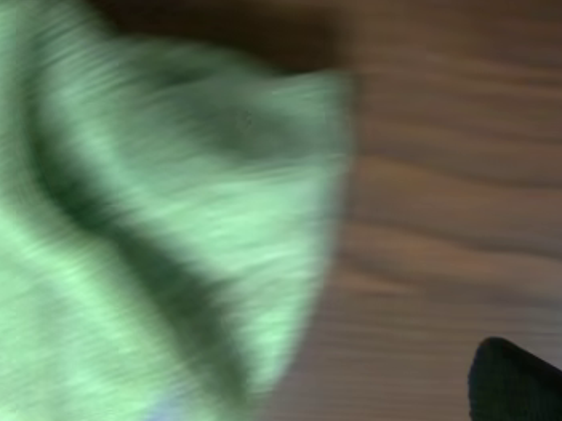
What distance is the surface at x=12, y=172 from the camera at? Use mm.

174 millimetres

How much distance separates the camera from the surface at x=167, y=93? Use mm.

172 millimetres

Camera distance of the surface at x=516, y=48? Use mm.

182 millimetres

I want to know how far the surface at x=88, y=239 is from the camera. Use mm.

186 millimetres

